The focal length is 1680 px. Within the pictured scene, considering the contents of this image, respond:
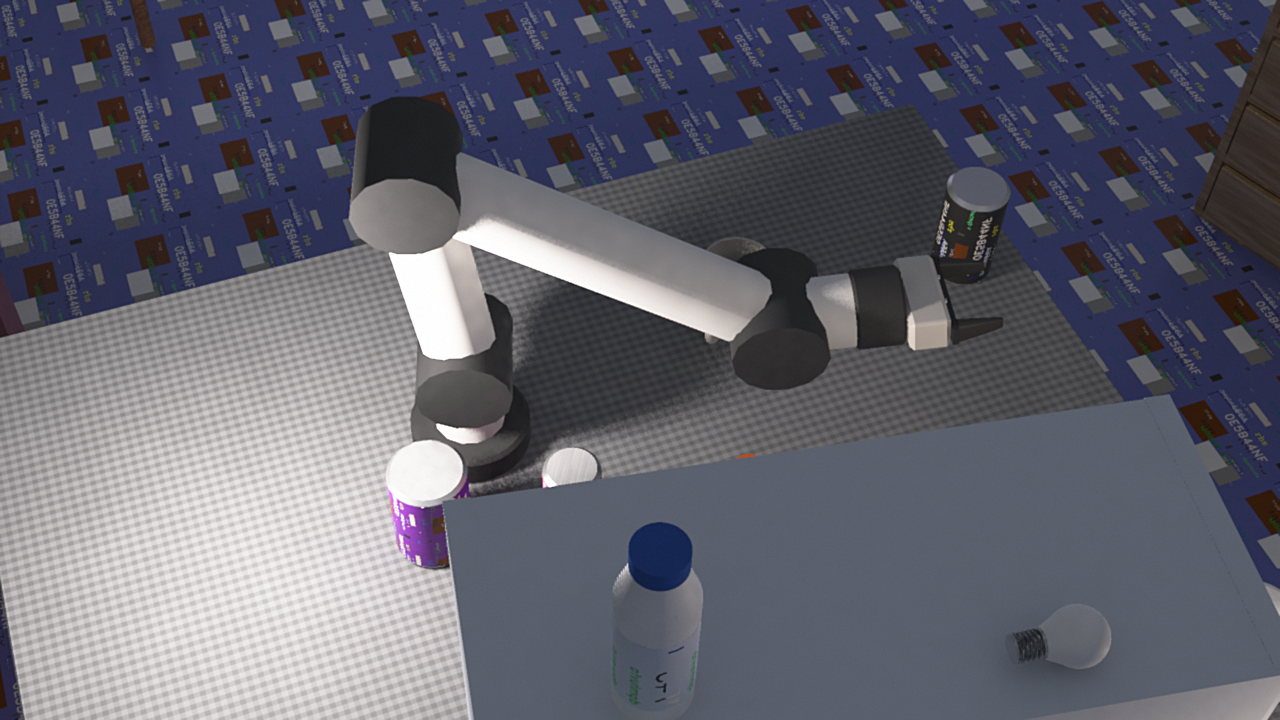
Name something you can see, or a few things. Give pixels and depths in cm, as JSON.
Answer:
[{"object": "bottle", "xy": [656, 625], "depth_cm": 79.3}]

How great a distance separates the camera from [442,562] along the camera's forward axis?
5.171 ft

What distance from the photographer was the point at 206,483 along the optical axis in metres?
1.64

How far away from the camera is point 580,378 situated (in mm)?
1733

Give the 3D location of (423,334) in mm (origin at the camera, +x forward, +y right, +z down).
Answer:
(1517, -196, -23)

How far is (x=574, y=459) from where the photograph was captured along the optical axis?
1.50 m

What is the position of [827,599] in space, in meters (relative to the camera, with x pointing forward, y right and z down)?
(0.918, 0.103, 0.131)

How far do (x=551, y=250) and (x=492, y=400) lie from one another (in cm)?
19.7

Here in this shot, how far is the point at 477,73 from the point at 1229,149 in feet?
4.43

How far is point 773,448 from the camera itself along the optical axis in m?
1.68

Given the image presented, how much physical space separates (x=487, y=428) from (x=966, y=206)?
1.795ft

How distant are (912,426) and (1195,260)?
138.4 centimetres

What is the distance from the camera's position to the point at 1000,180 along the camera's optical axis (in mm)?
1757

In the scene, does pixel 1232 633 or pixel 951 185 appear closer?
pixel 1232 633

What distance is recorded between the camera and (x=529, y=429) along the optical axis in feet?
5.45

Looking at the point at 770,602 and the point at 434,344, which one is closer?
the point at 770,602

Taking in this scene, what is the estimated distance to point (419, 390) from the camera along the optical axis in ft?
5.06

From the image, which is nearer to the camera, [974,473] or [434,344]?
[974,473]
